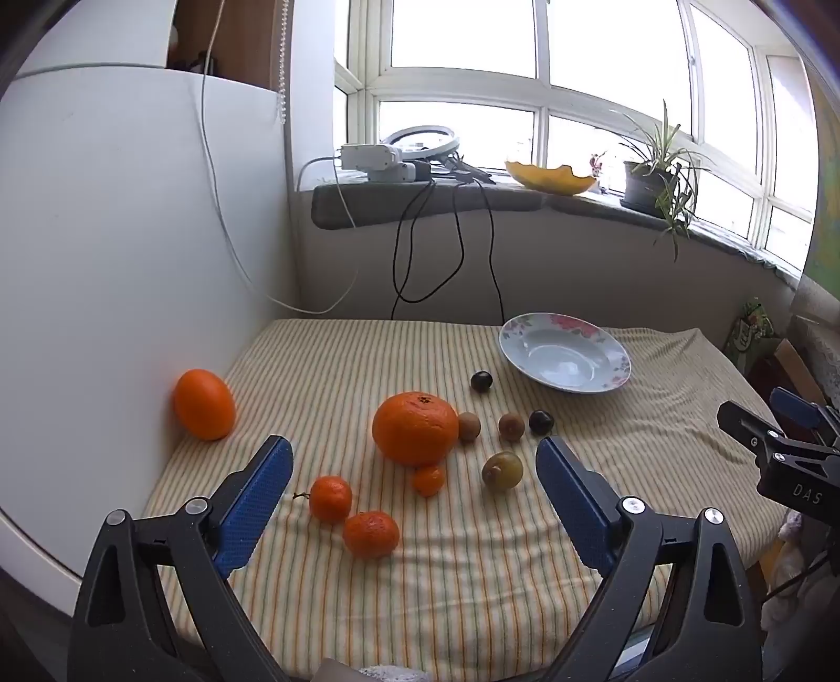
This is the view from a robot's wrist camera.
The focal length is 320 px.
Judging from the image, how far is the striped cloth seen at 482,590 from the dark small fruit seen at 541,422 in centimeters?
~17.3 centimetres
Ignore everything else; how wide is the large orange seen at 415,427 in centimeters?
~7.1 centimetres
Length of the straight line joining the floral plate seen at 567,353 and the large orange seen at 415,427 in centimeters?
~27.1 centimetres
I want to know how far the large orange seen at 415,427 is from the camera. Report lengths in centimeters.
~24.8 centimetres
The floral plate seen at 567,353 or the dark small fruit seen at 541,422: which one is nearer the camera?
The dark small fruit
